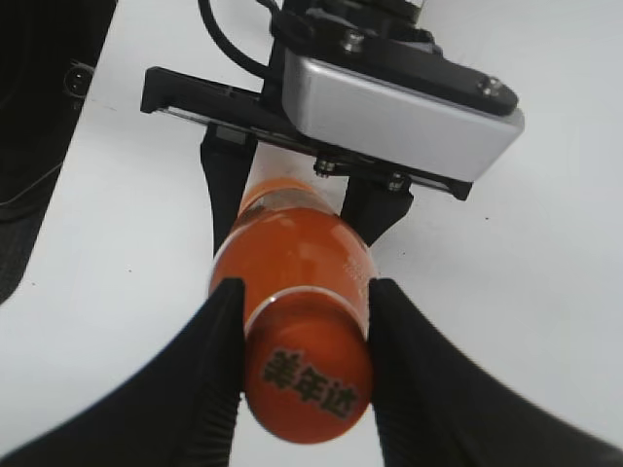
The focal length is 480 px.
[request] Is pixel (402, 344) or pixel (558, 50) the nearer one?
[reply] pixel (402, 344)
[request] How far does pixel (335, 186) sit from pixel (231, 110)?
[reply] 13.9 centimetres
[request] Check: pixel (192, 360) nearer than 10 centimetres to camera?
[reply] yes
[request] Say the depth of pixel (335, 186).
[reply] 34.3 centimetres
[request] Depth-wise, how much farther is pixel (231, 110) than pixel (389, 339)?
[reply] 12.0 centimetres
